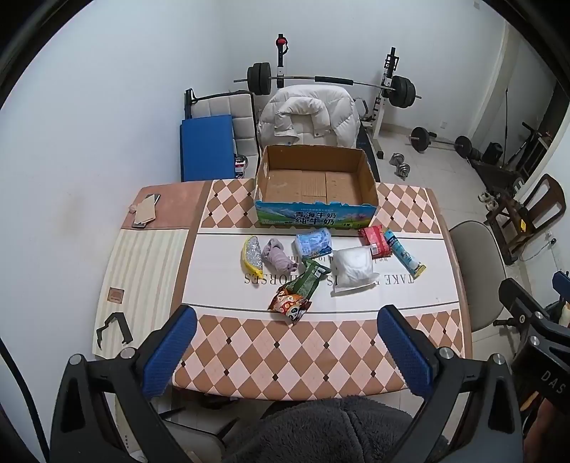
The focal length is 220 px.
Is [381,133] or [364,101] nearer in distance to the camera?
[364,101]

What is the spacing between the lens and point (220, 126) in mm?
1058

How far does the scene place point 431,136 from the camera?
2.096 metres

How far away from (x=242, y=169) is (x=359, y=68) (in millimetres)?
1687

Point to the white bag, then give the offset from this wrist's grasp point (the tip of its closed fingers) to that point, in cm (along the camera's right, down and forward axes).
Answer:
[352, 270], offset (16.5, 3.5, 39.4)

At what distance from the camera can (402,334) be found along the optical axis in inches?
3.35

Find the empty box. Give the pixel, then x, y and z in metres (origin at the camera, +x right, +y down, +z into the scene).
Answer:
[313, 185], at (0.091, -0.197, 0.729)

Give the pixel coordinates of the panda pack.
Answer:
(289, 305)

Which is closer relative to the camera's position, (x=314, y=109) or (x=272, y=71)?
(x=314, y=109)

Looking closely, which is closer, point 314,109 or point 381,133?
point 314,109

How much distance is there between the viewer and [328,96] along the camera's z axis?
101.1 cm

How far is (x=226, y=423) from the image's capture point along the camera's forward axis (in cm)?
81.5

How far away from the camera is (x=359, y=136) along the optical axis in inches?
70.85

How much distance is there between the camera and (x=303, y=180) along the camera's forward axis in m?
0.740

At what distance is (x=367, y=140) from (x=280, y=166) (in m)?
1.430

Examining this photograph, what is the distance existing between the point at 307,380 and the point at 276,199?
0.539 metres

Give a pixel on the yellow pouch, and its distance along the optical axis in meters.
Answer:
(252, 255), 0.573 meters

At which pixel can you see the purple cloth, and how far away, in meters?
[278,255], 0.564 meters

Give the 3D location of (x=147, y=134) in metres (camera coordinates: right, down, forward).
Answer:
(-0.618, -0.478, 0.740)

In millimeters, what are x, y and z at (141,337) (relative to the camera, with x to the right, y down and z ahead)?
(-412, 271, 477)

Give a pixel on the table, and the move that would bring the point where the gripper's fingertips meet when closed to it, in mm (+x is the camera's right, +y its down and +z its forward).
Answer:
(320, 356), offset (80, 237, 336)

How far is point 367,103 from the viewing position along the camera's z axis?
1.908m

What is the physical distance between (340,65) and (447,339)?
7.580 feet
